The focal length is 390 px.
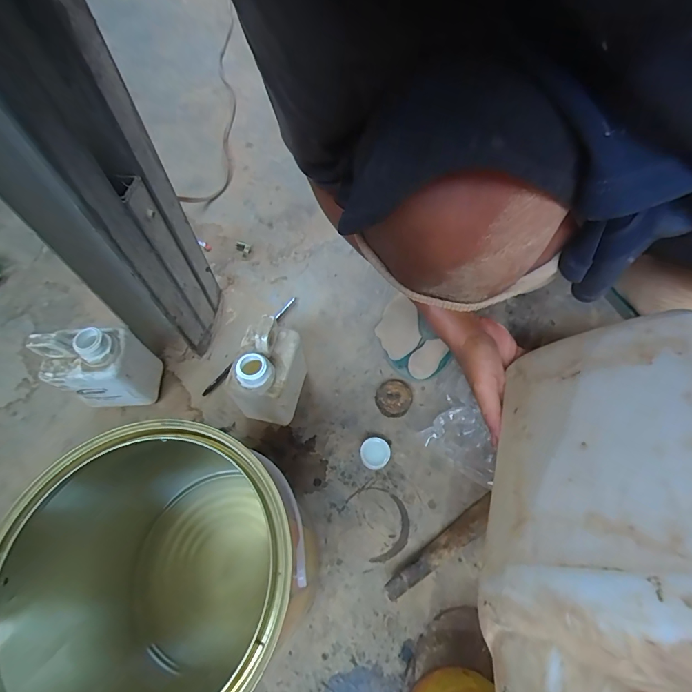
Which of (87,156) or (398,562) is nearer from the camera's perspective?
(87,156)

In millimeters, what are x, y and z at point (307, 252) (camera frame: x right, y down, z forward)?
(-63, -151, 627)

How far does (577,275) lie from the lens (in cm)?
21.8

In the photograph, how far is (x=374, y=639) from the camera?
0.386m

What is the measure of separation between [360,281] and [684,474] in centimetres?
44.7

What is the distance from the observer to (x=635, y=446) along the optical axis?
25.3cm

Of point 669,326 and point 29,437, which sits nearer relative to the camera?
point 669,326

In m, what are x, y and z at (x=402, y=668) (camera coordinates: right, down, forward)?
(0.055, 0.310, 0.374)

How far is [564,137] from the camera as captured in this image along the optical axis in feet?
0.455

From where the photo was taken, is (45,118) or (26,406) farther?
(26,406)

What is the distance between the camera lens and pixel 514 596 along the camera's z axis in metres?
0.245

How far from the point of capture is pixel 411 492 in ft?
1.486

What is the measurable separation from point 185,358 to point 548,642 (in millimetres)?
481

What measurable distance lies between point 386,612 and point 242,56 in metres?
1.107

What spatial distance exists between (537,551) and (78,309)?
656 mm

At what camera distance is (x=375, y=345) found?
1.796 feet

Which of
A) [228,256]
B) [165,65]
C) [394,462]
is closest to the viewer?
[394,462]

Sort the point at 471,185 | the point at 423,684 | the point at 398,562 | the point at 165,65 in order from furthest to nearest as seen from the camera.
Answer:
1. the point at 165,65
2. the point at 398,562
3. the point at 423,684
4. the point at 471,185

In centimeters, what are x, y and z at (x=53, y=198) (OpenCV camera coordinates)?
(-25.3, -12.7, 33.6)

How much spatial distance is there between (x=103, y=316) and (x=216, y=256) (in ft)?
0.631

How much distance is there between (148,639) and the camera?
0.350 m

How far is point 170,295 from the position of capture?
0.423 metres

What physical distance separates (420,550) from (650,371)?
0.284 m
